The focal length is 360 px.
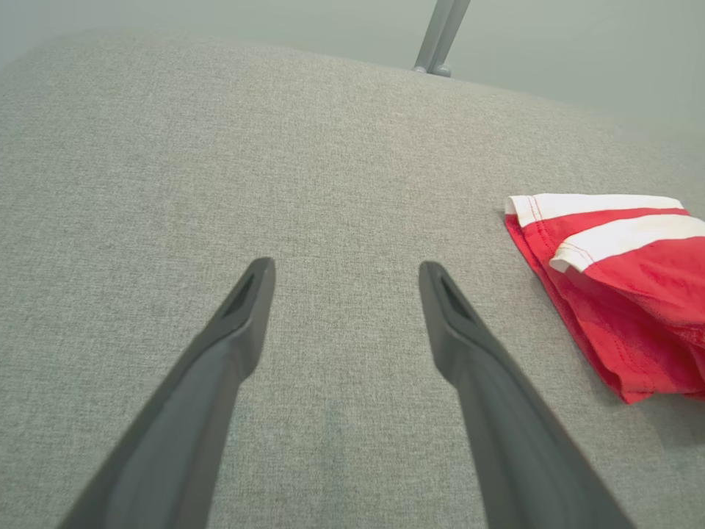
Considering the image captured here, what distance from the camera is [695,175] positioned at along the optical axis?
0.397 metres

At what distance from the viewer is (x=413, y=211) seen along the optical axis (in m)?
0.257

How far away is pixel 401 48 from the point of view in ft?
2.077

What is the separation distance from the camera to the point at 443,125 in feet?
1.084

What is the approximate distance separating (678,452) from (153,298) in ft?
1.037

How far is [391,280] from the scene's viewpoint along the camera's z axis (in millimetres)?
224

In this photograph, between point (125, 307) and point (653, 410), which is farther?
point (653, 410)

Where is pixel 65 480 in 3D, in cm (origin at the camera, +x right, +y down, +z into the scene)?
(-12.2, 9.3, 14.2)

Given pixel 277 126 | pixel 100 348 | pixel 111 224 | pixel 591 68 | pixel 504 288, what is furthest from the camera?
pixel 591 68

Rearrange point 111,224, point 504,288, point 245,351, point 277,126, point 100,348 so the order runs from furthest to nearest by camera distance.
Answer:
point 277,126, point 504,288, point 111,224, point 100,348, point 245,351

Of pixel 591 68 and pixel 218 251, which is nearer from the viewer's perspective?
pixel 218 251

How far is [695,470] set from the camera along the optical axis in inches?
8.36

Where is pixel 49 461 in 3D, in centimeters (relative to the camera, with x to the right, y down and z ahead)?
(-13.1, 8.6, 14.3)

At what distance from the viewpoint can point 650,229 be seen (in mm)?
247

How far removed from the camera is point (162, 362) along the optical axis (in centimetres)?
17.3

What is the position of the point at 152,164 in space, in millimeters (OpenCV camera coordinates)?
(-137, -69, 234)

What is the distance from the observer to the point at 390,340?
0.672 feet

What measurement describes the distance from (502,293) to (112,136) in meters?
0.292

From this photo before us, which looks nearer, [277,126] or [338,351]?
[338,351]

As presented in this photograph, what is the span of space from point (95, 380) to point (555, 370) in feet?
0.819

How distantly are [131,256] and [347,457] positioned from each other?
160 millimetres

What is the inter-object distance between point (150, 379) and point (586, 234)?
0.268m

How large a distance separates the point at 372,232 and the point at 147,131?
0.598ft
